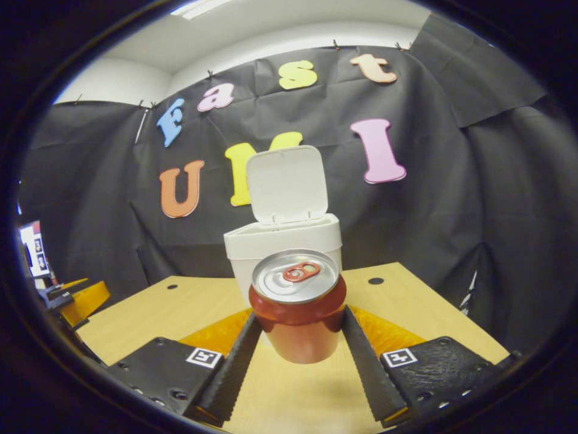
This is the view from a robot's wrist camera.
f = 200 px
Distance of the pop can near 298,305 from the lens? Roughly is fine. roughly 10 cm
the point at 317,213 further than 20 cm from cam yes
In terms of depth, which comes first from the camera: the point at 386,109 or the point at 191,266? the point at 386,109
